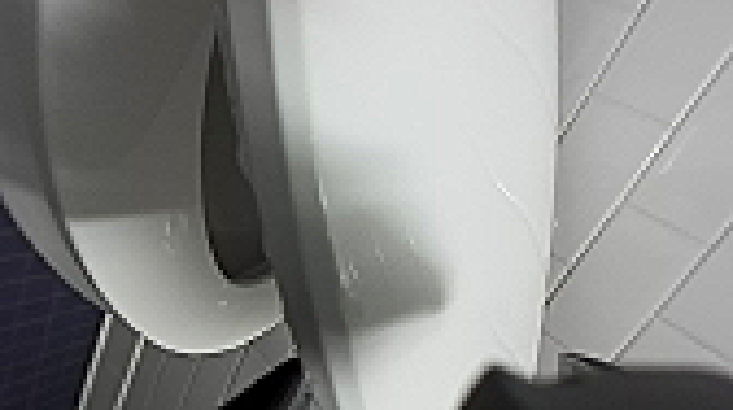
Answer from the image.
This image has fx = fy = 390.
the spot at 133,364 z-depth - 79 cm
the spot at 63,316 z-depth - 73 cm
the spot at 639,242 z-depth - 34 cm
